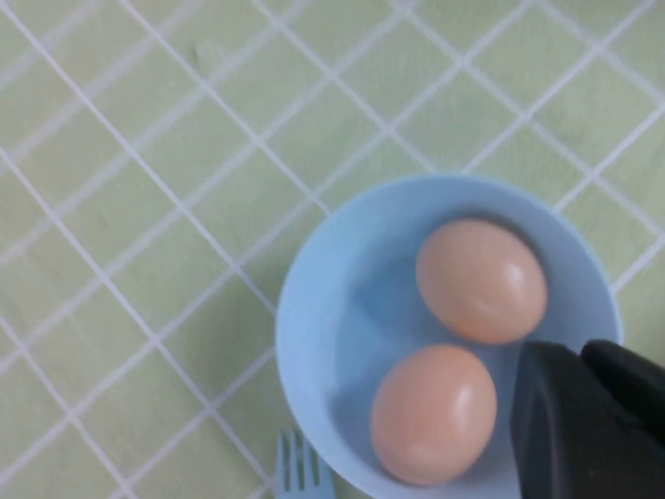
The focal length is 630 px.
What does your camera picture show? It shows a light-blue bowl holding two brown eggs on a green checked cloth, with the tip of a blue fork beside it and dark gripper fingers at the lower right.
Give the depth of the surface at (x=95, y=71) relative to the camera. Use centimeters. 34.1 cm
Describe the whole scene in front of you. A light-blue bowl with two brown eggs in it sits on a green surface crossed by pale lines. The prongs of a blue fork poke into view at the bottom edge, next to the bowl. My dark gripper fingers reach in from the lower right, over the edge of the bowl.
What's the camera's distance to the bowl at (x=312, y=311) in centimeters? 26.3 cm
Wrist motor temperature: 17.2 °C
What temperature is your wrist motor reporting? My wrist motor is reporting 17.2 °C.
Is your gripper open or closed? It looks closed, or nearly so.
